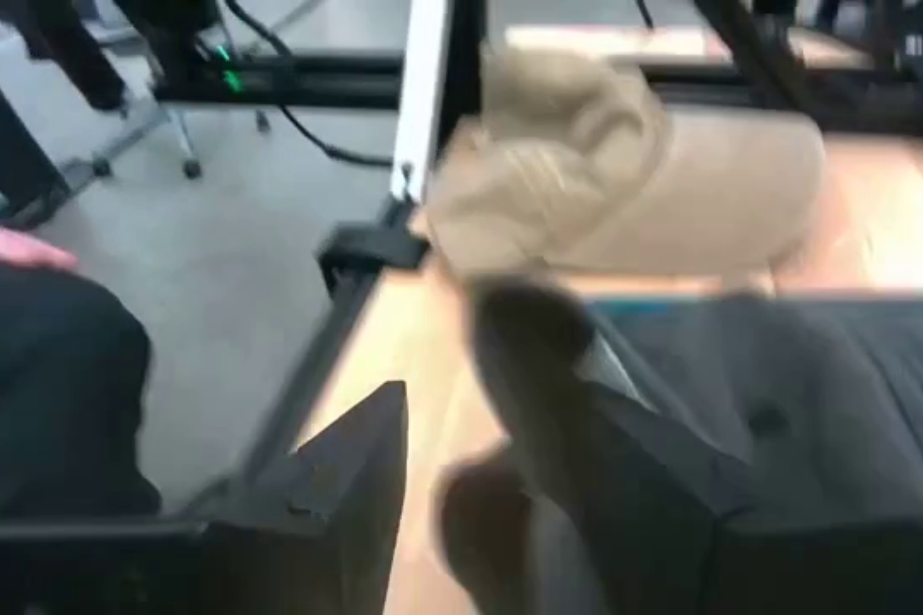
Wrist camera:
Q1. How far do I need to slide sideways to line up with the hat seen at (x=559, y=171)? Round it. Use a full sentence.
A1. Compared with the fingertips, the hat seen at (x=559, y=171) sits off to the side by 2 inches to the right.

Q2. What is the forward (approach-axis) distance from the jaw tips to the hat seen at (x=559, y=171)? Round it. Use a full sentence.
A2. Ignoring sideways offset, the hat seen at (x=559, y=171) is ahead of the fingertips along the approach axis by 8 inches.

